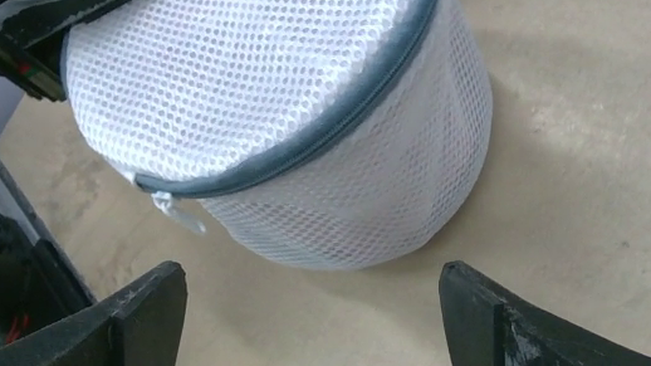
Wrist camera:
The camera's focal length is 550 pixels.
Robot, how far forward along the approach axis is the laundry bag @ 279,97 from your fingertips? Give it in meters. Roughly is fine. about 0.06m
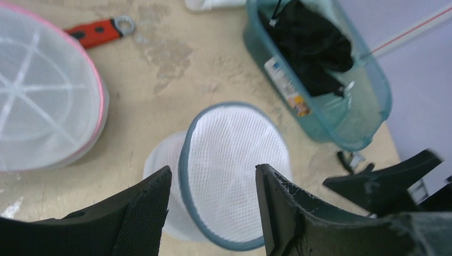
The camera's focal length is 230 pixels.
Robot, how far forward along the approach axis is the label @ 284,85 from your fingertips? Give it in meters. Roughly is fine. about 0.27m
